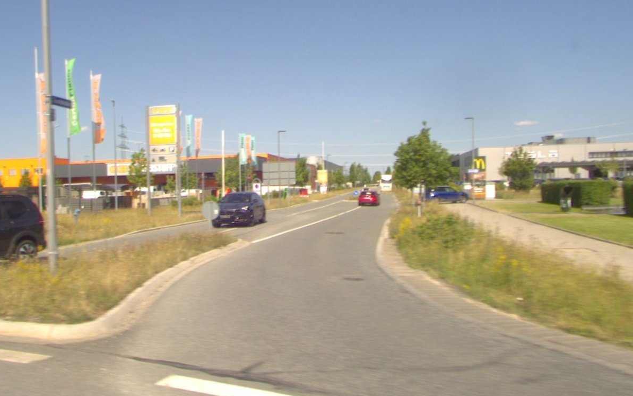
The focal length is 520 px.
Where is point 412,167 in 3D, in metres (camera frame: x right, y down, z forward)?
(5.24, -1.63, 30.07)

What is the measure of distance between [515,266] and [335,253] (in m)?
6.09

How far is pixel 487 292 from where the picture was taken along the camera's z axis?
928cm

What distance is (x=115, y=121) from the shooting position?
151 ft

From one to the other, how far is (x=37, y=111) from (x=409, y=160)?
2097 centimetres

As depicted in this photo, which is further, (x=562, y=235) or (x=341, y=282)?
(x=562, y=235)

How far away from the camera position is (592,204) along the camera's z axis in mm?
34782

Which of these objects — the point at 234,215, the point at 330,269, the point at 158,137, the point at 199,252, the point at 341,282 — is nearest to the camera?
the point at 341,282

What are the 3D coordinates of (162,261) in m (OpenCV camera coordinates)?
(-3.14, 1.24, 10.31)

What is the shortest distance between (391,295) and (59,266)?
5627 millimetres

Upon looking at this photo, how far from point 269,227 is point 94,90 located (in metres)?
18.0

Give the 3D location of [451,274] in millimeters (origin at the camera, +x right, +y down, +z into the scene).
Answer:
(2605, 1442, 10752)

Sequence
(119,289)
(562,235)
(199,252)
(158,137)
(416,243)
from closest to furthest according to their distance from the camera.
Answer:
1. (119,289)
2. (199,252)
3. (416,243)
4. (562,235)
5. (158,137)

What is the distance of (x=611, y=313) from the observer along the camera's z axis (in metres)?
6.93

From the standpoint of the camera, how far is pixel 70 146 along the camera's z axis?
30586mm

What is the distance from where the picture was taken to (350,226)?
24.5 meters

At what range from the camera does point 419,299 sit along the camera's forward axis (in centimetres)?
851

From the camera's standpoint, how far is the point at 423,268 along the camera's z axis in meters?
12.1

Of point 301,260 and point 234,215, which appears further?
point 234,215

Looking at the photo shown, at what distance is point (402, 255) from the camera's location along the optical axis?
1427 cm

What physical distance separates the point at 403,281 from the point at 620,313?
4140mm

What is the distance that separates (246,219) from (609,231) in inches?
535
